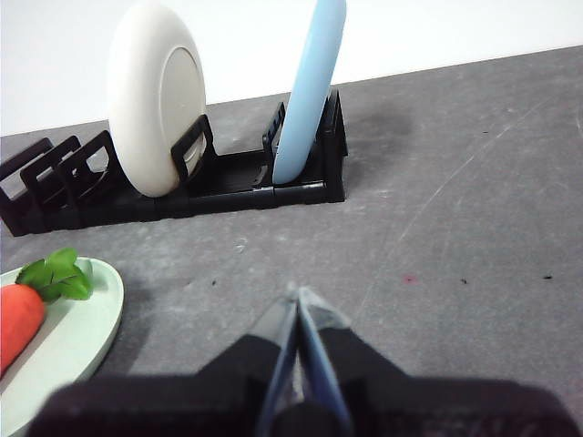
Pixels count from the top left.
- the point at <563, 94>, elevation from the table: 0 cm
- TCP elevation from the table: 12 cm
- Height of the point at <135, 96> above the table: 14 cm
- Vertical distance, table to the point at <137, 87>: 15 cm
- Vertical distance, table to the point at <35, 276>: 4 cm
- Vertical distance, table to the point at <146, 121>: 12 cm
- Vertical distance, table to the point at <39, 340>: 0 cm
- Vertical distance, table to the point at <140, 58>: 17 cm
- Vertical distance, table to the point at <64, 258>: 4 cm
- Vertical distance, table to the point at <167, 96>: 12 cm
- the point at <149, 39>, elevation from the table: 18 cm
